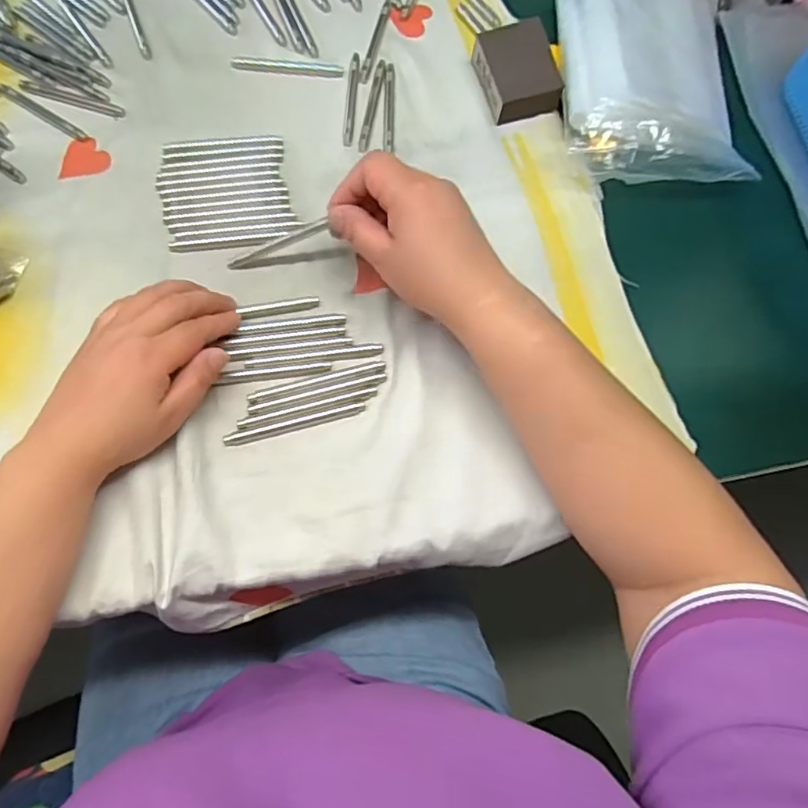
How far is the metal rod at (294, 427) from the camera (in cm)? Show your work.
Endpoints: (223, 442), (366, 408)
Real size ≈ 9.6 cm
Apparent size = sqrt((366 - 223)^2 + (442 - 408)^2) = 147 px
Focal length ≈ 570 px
Depth = focal length * real size / apparent size = 570 * 9.6 / 147 = 37.2 cm
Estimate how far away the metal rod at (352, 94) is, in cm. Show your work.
Endpoints: (356, 52), (346, 146)
Real size ≈ 7.7 cm
Apparent size = sqrt((356 - 346)^2 + (146 - 52)^2) = 95 px
Depth = focal length * real size / apparent size = 570 * 7.7 / 95 = 46.2 cm
